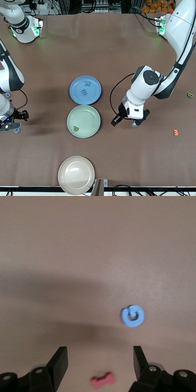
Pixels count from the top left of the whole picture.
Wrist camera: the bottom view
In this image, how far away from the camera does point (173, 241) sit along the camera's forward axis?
22.6 cm

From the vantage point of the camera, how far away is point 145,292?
0.231m

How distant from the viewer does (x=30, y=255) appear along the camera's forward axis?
0.764 feet

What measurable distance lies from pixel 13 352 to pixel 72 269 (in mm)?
150

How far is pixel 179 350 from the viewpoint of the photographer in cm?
23.4

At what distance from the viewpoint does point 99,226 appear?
0.749ft

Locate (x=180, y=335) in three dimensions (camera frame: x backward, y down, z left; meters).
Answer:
(-0.233, 0.065, -0.128)

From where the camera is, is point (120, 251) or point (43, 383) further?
point (120, 251)

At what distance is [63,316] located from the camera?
9.28 inches

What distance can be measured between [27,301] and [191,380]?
0.717 ft

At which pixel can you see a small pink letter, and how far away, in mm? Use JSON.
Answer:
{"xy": [102, 380], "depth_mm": 232}

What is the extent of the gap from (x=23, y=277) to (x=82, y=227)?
0.111 meters

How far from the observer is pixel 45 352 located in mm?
239

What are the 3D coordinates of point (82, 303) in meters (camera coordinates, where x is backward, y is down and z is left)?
(-0.234, 0.014, 0.022)

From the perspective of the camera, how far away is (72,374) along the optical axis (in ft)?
0.786

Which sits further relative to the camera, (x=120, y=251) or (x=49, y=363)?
(x=120, y=251)

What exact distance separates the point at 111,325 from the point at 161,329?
7.7 cm

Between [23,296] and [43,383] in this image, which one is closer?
[43,383]
